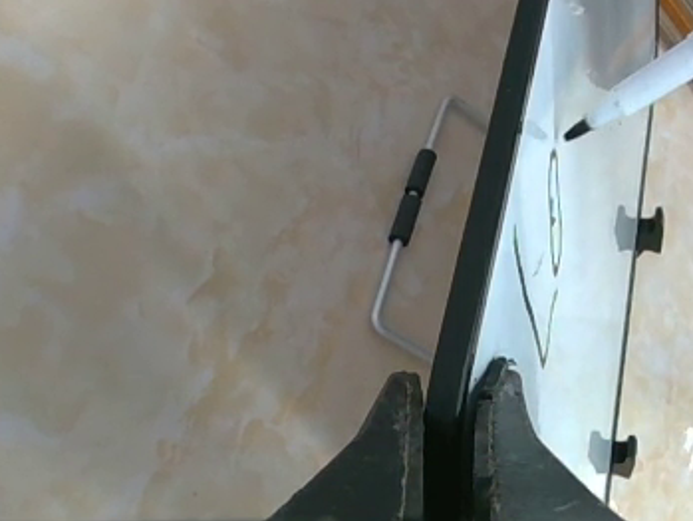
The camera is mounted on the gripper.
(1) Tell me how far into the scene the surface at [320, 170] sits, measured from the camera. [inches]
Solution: Approximately 14.5in
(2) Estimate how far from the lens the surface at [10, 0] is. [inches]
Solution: Approximately 12.2in
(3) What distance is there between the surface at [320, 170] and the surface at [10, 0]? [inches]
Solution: Approximately 5.4in
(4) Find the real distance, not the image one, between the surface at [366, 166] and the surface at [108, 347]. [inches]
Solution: Approximately 6.1in
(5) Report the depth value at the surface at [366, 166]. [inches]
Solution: Approximately 15.1in
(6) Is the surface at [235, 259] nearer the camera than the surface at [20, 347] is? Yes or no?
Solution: No
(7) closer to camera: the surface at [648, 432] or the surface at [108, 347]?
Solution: The surface at [108, 347]
